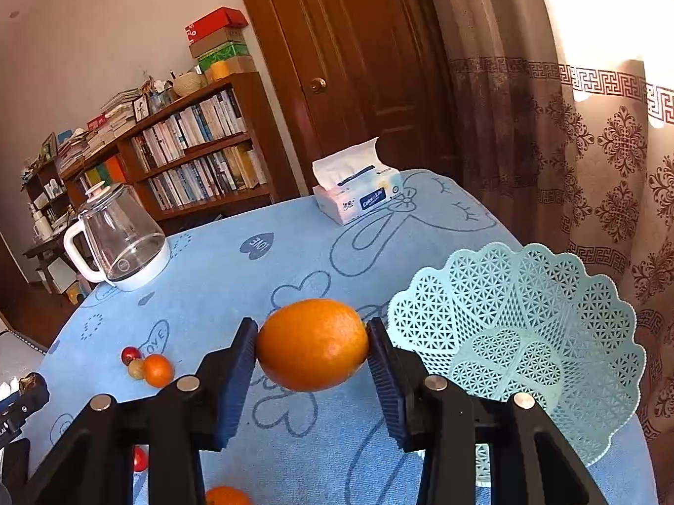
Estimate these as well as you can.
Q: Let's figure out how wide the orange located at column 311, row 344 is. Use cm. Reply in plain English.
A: In reality, the orange located at column 311, row 344 is 4.2 cm wide.
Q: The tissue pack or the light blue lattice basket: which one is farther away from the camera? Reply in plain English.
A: Ranking the tissue pack and the light blue lattice basket by depth, the farther comes out as the tissue pack.
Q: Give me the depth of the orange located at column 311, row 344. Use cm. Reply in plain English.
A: The orange located at column 311, row 344 has a depth from the camera of 10.3 cm.
